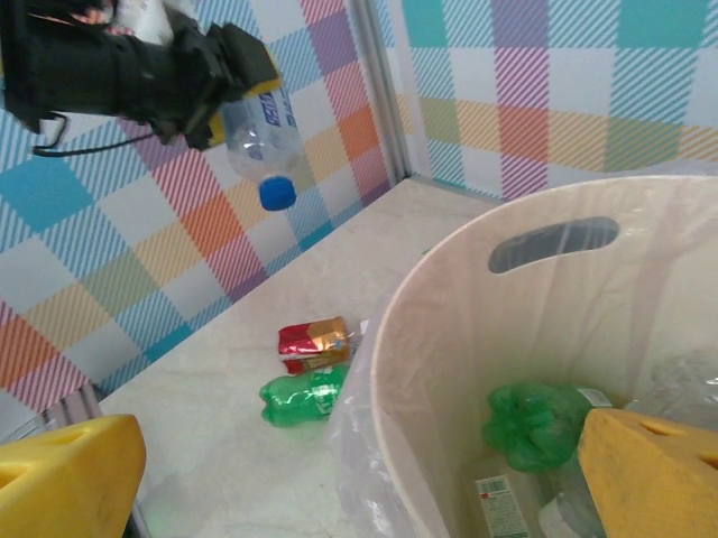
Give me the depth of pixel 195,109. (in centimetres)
35.0 cm

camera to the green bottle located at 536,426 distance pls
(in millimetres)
302 mm

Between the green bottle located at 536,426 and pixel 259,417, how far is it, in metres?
0.383 m

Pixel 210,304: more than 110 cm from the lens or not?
No

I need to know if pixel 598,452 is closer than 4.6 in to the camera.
Yes

